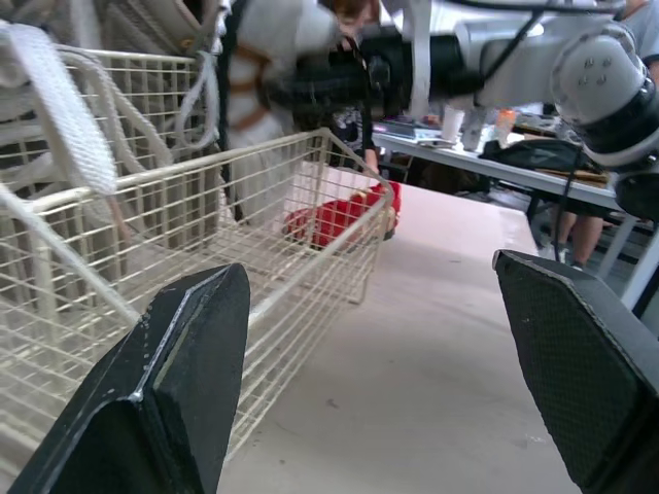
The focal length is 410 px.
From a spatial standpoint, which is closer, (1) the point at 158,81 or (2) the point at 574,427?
(2) the point at 574,427

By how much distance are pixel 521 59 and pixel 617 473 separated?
273 millimetres

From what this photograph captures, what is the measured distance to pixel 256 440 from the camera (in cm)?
22.0

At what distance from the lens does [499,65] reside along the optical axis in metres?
0.268

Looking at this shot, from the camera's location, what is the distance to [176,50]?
9.75 inches

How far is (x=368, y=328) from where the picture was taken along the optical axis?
33.5 cm

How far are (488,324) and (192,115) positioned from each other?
29.9 cm

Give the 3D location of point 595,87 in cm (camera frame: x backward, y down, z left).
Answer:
(-27.0, -10.4, -17.5)

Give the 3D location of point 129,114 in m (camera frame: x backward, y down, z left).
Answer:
(-0.190, -0.061, 0.096)

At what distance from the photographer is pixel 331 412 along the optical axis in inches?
9.72

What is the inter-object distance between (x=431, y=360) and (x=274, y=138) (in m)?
0.200

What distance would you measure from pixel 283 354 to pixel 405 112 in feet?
0.621

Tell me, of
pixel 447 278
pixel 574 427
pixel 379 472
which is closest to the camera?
pixel 574 427

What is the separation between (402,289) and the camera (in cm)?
40.6

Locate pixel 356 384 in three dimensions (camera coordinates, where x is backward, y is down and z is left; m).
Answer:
(-0.272, 0.094, -0.015)

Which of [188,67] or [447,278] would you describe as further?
[447,278]

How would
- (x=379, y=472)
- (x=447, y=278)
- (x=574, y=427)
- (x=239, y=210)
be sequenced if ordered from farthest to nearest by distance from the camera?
1. (x=447, y=278)
2. (x=239, y=210)
3. (x=379, y=472)
4. (x=574, y=427)

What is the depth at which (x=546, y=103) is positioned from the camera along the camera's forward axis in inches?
11.37

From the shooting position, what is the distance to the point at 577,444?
0.228 ft

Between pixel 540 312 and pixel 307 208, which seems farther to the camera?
pixel 307 208

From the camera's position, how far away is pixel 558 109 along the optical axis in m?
0.295

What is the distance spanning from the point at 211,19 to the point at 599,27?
0.247 metres

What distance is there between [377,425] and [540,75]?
9.95 inches
